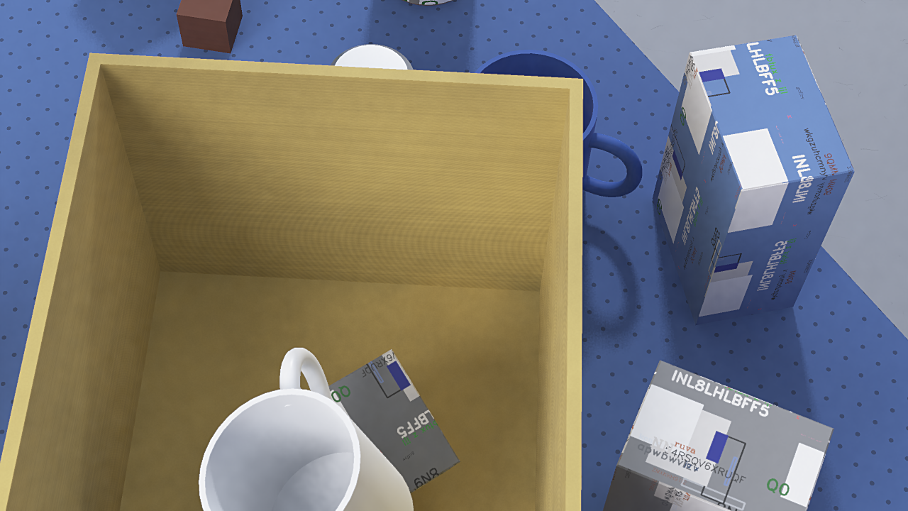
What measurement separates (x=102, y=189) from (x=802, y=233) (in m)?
0.40

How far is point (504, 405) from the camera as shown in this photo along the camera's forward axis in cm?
92.7

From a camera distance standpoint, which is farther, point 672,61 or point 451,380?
point 672,61

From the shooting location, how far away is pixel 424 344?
0.95 meters

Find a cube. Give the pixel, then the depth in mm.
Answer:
[209,23], 1040 mm

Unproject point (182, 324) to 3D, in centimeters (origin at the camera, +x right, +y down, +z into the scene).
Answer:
(-17.3, 4.4, 95.0)

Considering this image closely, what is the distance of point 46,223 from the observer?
0.99 m

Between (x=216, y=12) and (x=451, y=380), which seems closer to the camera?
(x=451, y=380)

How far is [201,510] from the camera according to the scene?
88.7 centimetres

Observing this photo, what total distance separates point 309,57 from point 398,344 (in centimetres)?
24.0

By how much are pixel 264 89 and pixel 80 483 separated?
230mm

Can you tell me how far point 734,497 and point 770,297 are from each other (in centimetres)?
24.5

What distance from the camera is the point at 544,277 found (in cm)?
92.3

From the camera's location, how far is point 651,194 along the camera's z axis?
1.01 metres

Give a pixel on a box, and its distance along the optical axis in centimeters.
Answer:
(748,178), 82.9 centimeters

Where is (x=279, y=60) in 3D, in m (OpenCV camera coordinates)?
(-0.124, -0.139, 1.063)

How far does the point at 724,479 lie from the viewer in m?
0.74

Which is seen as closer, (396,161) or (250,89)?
(250,89)

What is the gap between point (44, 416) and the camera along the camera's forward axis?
0.71 metres
